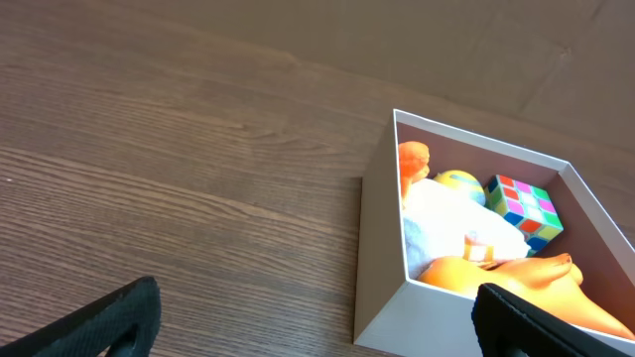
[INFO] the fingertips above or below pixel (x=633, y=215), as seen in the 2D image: below
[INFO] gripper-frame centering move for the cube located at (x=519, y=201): right by 7.8 inches / down by 3.4 inches
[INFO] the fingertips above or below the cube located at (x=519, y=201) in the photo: below
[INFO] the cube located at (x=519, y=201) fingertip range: 11.6 inches
